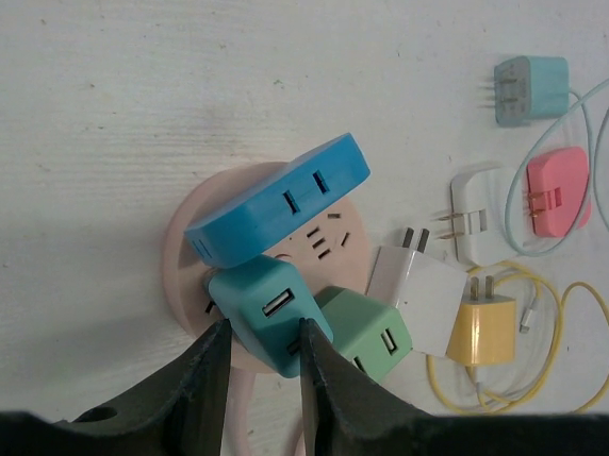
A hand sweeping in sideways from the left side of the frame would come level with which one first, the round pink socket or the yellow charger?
the round pink socket
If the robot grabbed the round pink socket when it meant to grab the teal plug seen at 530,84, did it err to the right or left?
left
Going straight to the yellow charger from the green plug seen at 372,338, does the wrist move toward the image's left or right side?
right
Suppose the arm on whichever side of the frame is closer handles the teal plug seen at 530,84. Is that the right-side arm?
yes
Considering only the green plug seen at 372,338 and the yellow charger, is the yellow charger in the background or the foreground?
the background
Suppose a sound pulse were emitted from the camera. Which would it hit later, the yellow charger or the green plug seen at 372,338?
the yellow charger
